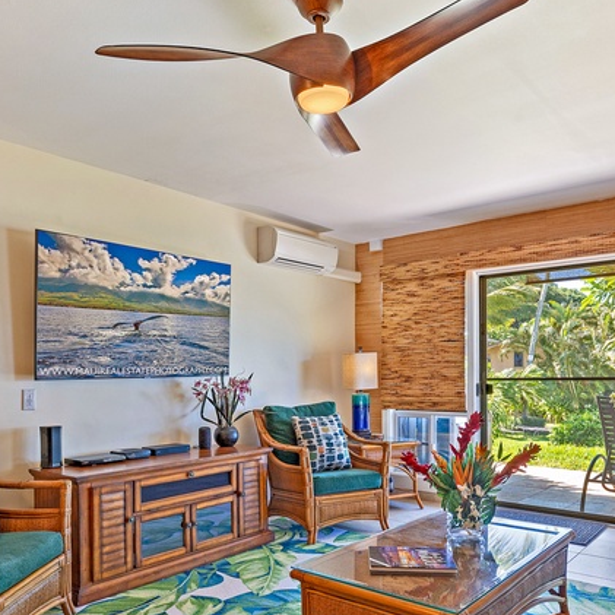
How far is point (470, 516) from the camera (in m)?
2.238
